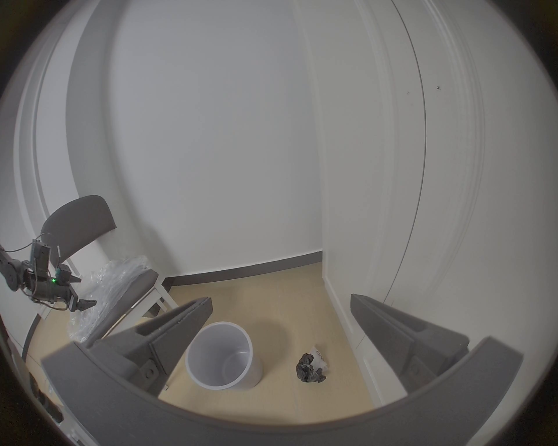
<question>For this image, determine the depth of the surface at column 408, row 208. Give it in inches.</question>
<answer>Depth: 7.0 in.</answer>
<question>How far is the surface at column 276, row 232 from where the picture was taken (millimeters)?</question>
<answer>Looks like 850 mm.</answer>
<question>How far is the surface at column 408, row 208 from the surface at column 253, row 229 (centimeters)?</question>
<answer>I get 72.6 cm.</answer>
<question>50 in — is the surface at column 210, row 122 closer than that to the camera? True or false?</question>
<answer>True.</answer>
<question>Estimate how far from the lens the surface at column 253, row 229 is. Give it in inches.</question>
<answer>The depth is 32.4 in.</answer>
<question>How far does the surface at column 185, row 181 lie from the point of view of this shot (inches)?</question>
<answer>It's 26.0 in away.</answer>
